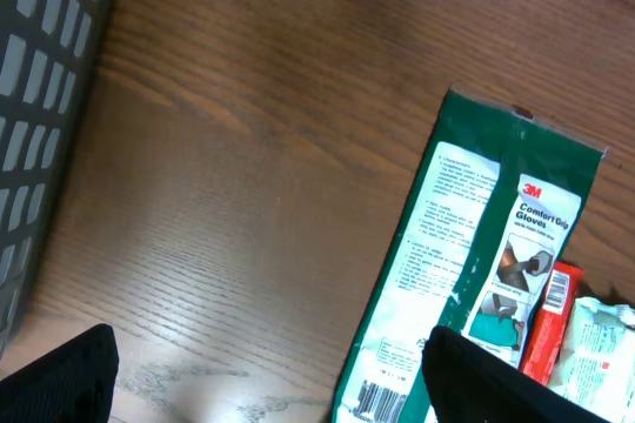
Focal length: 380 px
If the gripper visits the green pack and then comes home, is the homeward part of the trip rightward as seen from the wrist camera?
no
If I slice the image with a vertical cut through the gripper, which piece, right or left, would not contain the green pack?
left
